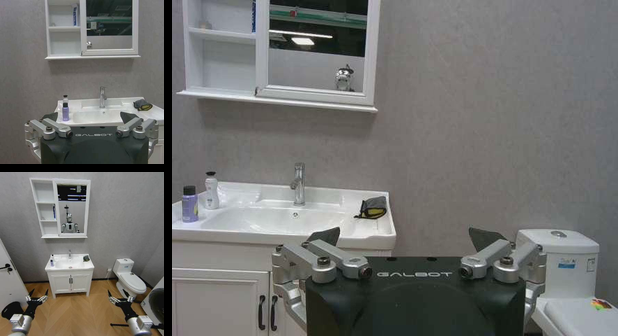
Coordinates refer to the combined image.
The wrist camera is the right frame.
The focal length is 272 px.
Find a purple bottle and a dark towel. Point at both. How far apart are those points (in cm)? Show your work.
Purple bottle: at (189, 203), depth ≈ 90.6 cm
Dark towel: at (375, 208), depth ≈ 111.3 cm
Difference in the image plane ≈ 61.7 cm
Depth difference = 111.3 - 90.6 = 20.7 cm
Straight-line distance = √(difference in the image plane² + depth difference²) = √(61.7² + 20.7²) = 65.1 cm
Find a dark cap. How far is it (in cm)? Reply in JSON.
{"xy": [211, 173], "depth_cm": 104.1}
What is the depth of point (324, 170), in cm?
126.3
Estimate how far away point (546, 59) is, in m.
1.245
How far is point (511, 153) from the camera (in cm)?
130.7
